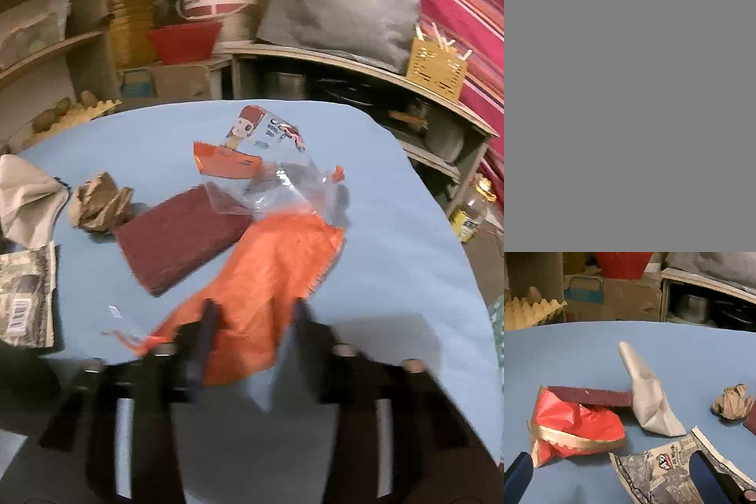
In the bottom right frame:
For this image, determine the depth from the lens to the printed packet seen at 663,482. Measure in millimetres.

140 millimetres

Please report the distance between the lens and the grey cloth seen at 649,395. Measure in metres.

0.196 metres

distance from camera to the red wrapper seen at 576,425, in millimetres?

178 millimetres

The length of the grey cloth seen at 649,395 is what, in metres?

0.107 metres

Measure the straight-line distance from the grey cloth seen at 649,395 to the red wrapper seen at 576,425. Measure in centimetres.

7.5 centimetres

